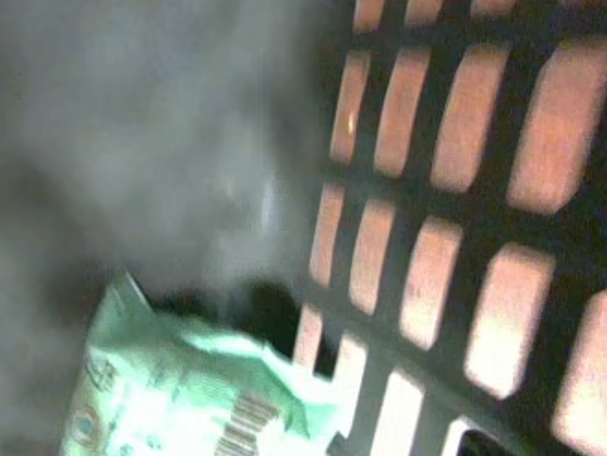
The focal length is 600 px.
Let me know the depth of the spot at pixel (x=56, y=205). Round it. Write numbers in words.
seven inches
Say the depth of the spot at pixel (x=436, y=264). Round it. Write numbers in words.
six inches
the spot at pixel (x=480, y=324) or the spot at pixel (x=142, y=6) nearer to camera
the spot at pixel (x=480, y=324)
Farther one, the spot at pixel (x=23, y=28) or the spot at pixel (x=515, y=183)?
the spot at pixel (x=23, y=28)
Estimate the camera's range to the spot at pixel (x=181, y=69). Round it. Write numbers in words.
seven inches
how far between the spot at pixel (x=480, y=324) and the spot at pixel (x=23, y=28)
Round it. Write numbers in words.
six inches
